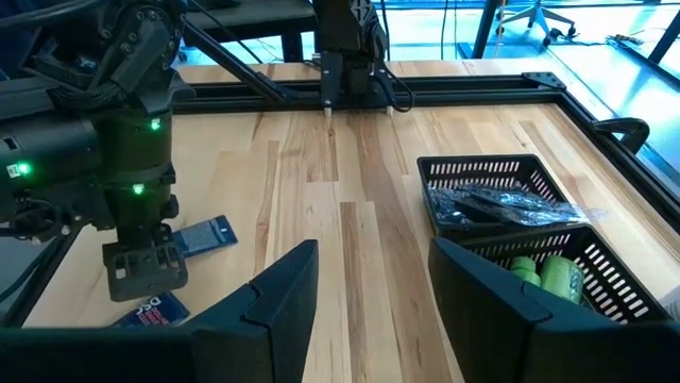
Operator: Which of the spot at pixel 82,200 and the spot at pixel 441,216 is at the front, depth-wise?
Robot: spot at pixel 82,200
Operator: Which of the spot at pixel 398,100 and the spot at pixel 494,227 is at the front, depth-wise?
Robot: spot at pixel 494,227
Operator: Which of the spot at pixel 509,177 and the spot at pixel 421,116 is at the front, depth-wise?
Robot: spot at pixel 509,177
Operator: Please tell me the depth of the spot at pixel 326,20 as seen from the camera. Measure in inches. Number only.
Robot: 19.6
